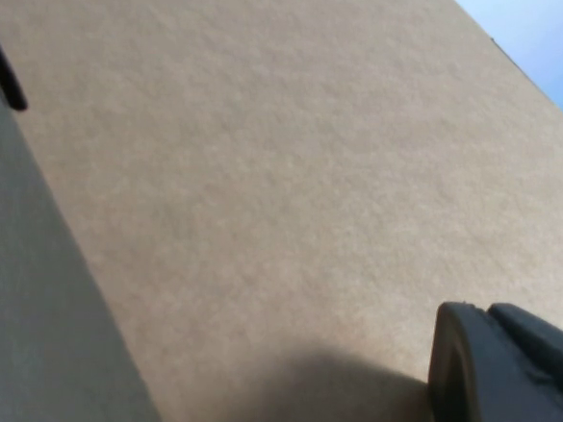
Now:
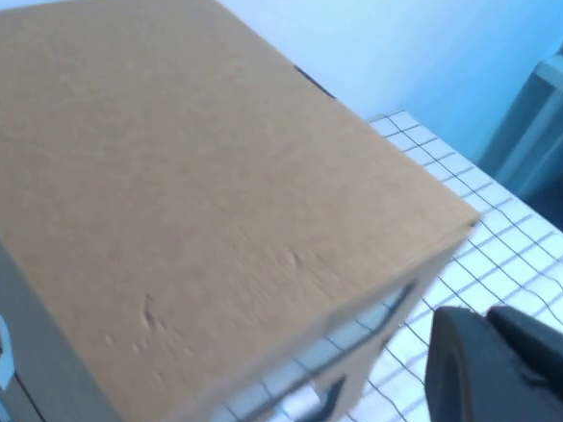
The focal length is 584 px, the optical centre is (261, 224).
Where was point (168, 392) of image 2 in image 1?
out of view
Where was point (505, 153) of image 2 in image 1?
hidden
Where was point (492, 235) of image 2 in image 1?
hidden
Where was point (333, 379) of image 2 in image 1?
out of view
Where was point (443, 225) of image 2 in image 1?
out of view
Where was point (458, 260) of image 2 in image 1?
hidden
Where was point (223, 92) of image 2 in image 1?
[413, 33]
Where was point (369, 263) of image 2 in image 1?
out of view
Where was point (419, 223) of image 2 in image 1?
out of view
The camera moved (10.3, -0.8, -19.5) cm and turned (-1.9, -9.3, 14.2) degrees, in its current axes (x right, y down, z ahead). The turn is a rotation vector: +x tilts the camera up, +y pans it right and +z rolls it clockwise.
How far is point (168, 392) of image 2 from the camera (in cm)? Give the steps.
In image 1: out of view, so can't triangulate
Estimated depth ≈ 26.2 cm
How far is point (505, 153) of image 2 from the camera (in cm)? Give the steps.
In image 1: hidden, so can't triangulate
Estimated depth ≈ 132.7 cm
